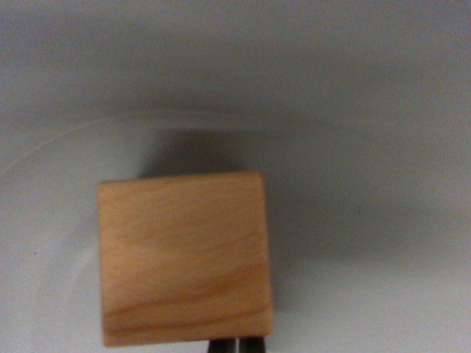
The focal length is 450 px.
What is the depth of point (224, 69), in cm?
15.5
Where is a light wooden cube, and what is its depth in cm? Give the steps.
Position in the image: (184, 242)
Endpoints: (101, 264), (268, 252)
Size in the image = sqrt((268 - 101)**2 + (264 - 252)**2) = 167 px
Actual size ~ 4.3 cm
Depth = focal length * actual size / size in the image = 450 * 4.3 / 167 = 11.6 cm
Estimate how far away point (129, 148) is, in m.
0.16
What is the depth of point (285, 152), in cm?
15.8
